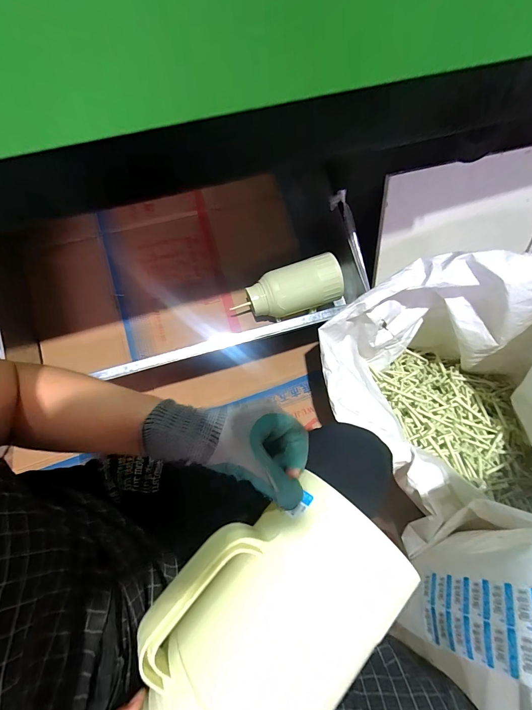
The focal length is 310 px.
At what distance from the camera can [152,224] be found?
961 mm

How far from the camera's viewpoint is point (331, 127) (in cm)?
47.1

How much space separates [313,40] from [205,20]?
150 mm

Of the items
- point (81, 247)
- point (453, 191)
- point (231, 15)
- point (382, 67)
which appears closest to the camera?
point (231, 15)

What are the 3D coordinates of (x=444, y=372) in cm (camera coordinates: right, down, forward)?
(53.6, 5.4, 94.4)

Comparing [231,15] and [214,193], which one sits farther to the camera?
[214,193]

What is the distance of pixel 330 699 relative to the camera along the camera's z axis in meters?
0.242

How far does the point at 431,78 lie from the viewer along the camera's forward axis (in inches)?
16.47

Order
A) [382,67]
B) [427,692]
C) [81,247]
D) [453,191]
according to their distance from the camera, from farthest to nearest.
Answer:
[81,247] > [453,191] > [382,67] > [427,692]

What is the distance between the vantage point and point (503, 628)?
0.980 ft

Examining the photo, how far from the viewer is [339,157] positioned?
56.8 cm

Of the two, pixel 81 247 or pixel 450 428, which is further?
pixel 81 247

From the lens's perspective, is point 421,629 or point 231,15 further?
point 421,629

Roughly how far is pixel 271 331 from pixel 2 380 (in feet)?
1.783

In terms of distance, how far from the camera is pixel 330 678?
24.6cm

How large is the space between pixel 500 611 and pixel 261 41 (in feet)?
1.842

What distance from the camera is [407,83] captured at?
0.414 metres

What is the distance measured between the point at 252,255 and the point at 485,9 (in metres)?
0.693

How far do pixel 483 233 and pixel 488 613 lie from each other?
94.2 centimetres

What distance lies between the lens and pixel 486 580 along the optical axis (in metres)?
0.334

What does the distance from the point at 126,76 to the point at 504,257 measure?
0.687 m

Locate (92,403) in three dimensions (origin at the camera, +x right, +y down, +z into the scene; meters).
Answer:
(-0.171, 0.047, 0.311)

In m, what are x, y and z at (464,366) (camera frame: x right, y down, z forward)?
(0.562, 0.033, 0.887)
